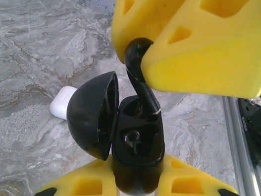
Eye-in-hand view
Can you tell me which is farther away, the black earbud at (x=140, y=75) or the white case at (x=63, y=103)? The white case.
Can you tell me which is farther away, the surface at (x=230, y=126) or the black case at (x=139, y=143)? The surface at (x=230, y=126).
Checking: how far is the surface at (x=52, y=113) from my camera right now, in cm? About 27.9 centimeters.
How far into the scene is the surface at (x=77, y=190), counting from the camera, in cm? About 6.6 centimeters.
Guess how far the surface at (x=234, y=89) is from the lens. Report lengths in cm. About 6.0 centimeters.
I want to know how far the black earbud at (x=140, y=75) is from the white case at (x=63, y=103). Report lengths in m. About 0.242 meters.
